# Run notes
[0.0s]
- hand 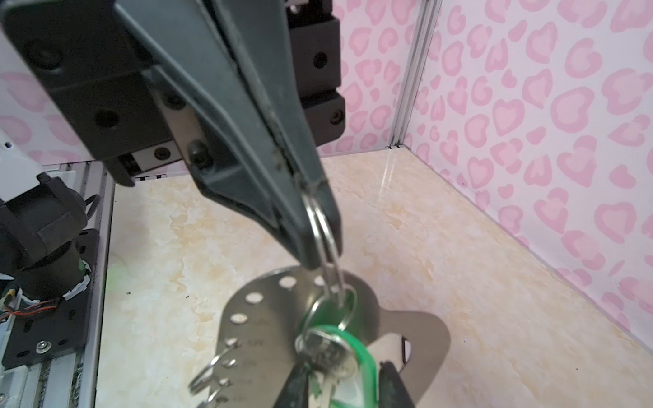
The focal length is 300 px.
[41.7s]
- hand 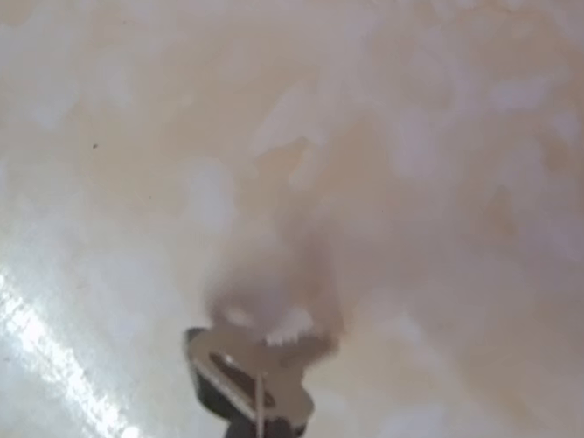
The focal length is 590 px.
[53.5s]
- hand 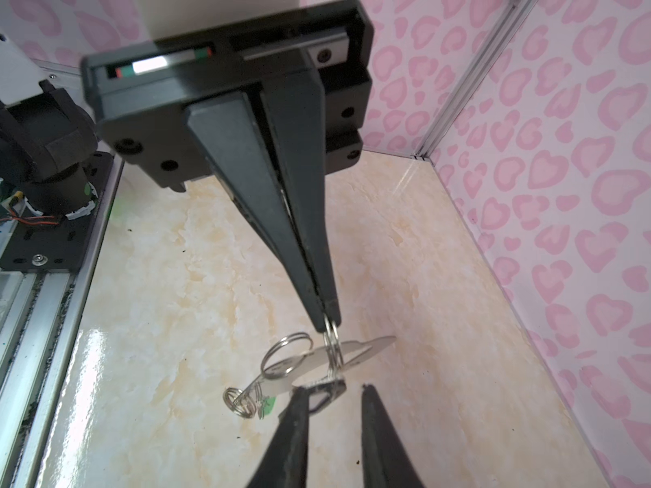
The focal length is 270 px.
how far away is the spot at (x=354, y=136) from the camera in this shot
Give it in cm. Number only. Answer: 14.2
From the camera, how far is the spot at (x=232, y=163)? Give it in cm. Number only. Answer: 8.9
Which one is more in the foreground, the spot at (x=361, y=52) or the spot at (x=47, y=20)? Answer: spot at (x=361, y=52)
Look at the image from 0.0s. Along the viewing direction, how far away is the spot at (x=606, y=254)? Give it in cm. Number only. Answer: 49.6
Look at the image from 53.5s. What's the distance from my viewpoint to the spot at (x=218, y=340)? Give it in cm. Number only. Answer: 35.3
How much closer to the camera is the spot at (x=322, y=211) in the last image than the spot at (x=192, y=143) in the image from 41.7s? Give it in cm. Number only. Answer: 5.1
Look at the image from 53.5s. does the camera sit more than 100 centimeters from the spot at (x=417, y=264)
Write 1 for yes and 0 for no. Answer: 0
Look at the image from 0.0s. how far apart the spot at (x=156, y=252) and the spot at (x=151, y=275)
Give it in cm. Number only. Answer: 4.5
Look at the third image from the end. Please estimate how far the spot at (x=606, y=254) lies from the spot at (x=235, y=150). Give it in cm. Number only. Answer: 66.6
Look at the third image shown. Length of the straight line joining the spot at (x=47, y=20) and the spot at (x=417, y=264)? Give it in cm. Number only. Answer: 77.0
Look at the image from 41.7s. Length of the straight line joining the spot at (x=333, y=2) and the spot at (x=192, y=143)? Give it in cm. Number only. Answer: 4.8
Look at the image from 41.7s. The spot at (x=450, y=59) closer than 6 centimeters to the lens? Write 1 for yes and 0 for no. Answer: 0
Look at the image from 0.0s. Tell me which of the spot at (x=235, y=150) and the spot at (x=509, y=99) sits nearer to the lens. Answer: spot at (x=235, y=150)
